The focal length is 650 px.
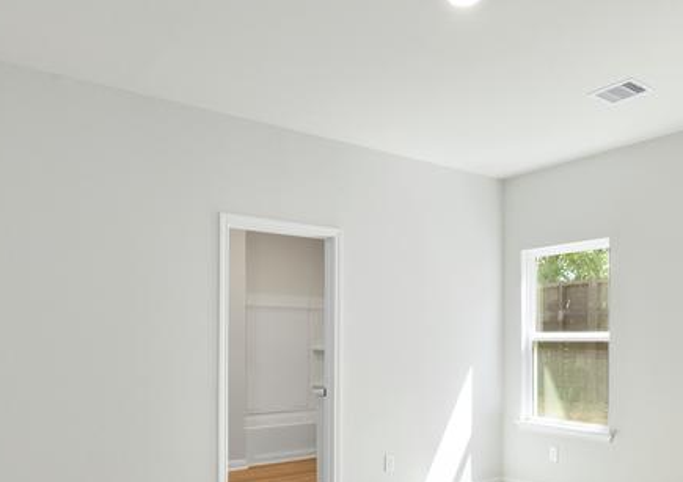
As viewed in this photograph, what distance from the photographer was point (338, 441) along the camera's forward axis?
437 centimetres

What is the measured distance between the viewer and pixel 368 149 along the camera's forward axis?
4.87 meters

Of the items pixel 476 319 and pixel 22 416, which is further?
pixel 476 319

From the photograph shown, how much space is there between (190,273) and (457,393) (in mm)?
2322

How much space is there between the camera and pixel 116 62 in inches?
142

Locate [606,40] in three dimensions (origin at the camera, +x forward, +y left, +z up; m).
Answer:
(3.06, -1.24, 0.92)

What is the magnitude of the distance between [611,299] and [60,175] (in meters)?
3.56

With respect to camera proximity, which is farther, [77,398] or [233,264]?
[233,264]

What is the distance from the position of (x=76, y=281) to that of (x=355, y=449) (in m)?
2.08

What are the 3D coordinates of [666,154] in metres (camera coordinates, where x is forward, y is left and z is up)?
(4.28, -2.20, 0.57)

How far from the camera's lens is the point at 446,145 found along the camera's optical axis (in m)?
4.71

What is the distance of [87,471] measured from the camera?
139 inches

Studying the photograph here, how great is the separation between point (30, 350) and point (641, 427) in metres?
3.76

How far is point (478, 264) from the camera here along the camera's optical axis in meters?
5.35

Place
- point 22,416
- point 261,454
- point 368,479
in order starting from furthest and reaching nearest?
1. point 261,454
2. point 368,479
3. point 22,416

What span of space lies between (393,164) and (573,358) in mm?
2037

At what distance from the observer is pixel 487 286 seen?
5.38 meters

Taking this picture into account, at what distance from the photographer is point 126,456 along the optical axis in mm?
3644

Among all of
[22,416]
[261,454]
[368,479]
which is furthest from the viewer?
[261,454]

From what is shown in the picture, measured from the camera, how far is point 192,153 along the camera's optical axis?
4.12 m

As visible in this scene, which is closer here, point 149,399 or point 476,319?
point 149,399

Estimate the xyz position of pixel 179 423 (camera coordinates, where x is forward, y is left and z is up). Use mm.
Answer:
(3834, 929, -1082)

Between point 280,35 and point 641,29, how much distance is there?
1626 mm
